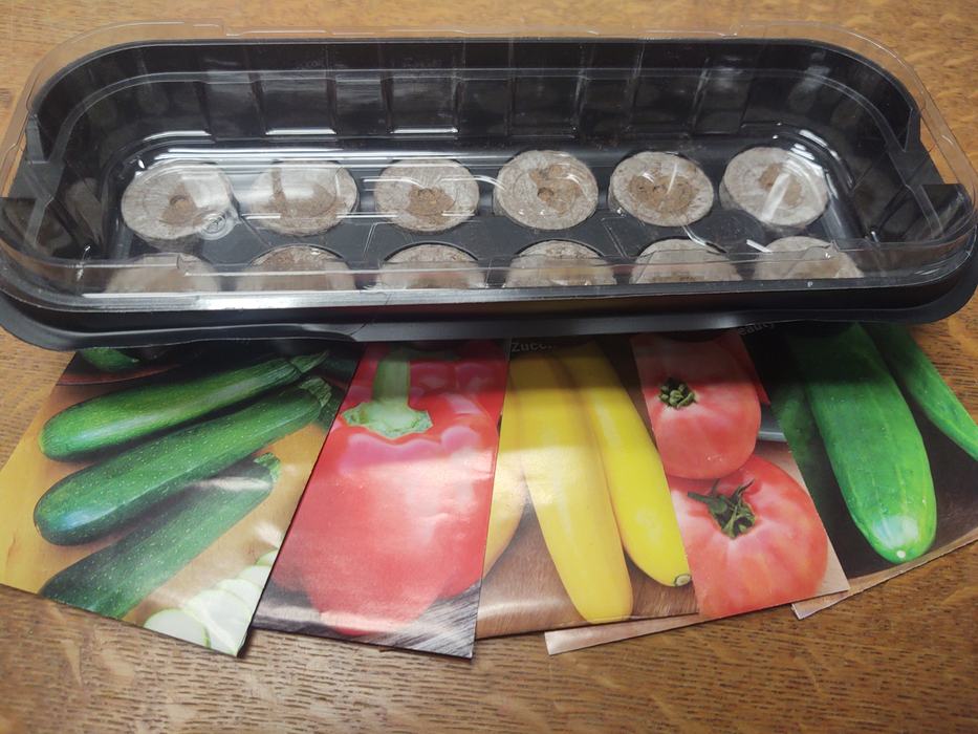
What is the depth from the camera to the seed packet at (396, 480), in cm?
22.6
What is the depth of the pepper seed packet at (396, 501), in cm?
22.6
